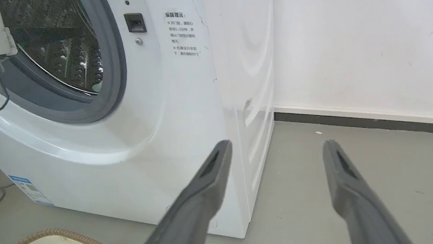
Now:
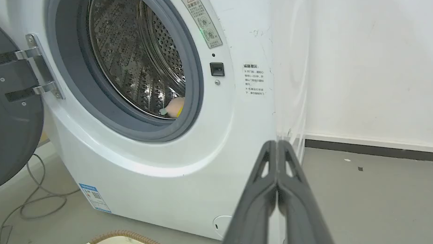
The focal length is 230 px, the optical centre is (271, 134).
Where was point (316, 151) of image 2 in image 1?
[287, 124]
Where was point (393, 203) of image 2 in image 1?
[364, 176]
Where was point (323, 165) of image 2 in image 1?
[293, 139]
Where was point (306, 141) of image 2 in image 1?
[276, 114]
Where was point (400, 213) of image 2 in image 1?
[371, 186]
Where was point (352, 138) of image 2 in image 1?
[323, 109]
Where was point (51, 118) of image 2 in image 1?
out of view
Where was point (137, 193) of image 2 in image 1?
[74, 183]
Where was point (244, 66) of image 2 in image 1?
[166, 15]
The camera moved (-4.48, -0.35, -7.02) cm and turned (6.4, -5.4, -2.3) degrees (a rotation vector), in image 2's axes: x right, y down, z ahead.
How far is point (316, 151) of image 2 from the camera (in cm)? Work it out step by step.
In image 1: (287, 124)
Lens distortion: small
With the camera's turn undone = (287, 124) rotated by (-6.4, 5.4, 2.3) degrees = (309, 151)
Shift in x = 309 − 316 = -7 px, too small to triangulate
Depth ≈ 98.5 cm
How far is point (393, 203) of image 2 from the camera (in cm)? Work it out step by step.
In image 1: (364, 176)
Lens distortion: small
With the camera's turn undone = (364, 176) rotated by (-6.4, 5.4, 2.3) degrees = (391, 210)
Shift in y = 210 − 203 = 7 px, too small to triangulate
Depth ≈ 72.8 cm
